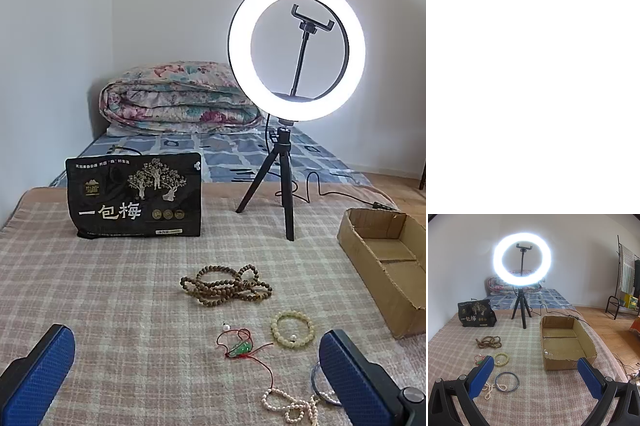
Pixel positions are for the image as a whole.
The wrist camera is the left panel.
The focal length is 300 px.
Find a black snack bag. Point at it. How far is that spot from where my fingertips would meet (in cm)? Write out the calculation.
Where the fingertips would meet: pixel (192, 322), depth ≈ 13.1 cm
Black snack bag: pixel (135, 195), depth ≈ 50.2 cm
Forward = object depth − fingertip depth = 50.2 − 13.1 = 37.1 cm
Right of the fingertips ≈ -10.0 cm
Down from the fingertips ≈ -11.8 cm
Total distance = √(forward² + right² + down²) = √(37.1² + (-10.0)² + (-11.8)²) = 40.2 cm
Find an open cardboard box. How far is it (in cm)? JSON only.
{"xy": [406, 268], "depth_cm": 43.8}
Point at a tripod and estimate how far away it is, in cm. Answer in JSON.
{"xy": [286, 158], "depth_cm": 51.0}
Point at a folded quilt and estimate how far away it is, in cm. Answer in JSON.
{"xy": [178, 101], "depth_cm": 116.9}
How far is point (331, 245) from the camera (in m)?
0.514
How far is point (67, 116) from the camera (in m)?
0.907
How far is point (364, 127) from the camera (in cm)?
167.9
